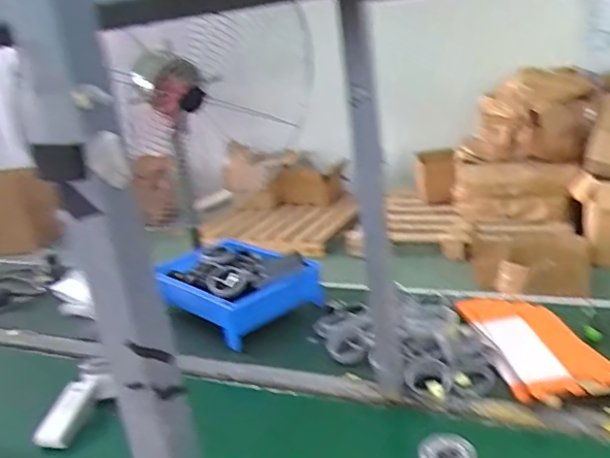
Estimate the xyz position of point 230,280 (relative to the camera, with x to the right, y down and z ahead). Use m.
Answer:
(-0.123, 0.084, 0.999)

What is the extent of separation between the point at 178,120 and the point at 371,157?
88.2 cm

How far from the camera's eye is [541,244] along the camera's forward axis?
2.512 m

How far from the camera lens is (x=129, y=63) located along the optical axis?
1.319 metres

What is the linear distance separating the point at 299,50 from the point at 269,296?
1.005 meters

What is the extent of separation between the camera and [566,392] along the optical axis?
740 millimetres

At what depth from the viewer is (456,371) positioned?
0.844 metres

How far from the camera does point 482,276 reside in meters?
2.689

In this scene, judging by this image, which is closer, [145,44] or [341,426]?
[341,426]

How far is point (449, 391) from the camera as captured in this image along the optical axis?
818 mm

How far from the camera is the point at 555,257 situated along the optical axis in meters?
2.492

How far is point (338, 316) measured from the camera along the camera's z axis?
1057 mm

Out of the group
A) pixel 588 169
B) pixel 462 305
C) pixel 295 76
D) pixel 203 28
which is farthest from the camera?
pixel 588 169

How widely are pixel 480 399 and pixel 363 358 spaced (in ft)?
0.633

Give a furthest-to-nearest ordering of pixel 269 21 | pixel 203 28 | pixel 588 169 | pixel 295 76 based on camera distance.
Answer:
1. pixel 588 169
2. pixel 295 76
3. pixel 269 21
4. pixel 203 28

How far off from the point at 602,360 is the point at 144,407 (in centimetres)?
64.5

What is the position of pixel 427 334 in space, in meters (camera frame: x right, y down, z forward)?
(0.188, 0.162, 0.913)

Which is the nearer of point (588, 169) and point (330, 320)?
point (330, 320)

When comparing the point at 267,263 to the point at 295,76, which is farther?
the point at 295,76

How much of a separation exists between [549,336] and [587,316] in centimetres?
13.1

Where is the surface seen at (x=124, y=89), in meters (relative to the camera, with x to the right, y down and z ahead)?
(-0.396, -0.307, 1.344)

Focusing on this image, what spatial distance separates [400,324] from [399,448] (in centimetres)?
17.7

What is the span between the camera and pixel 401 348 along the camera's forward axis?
87.2 centimetres
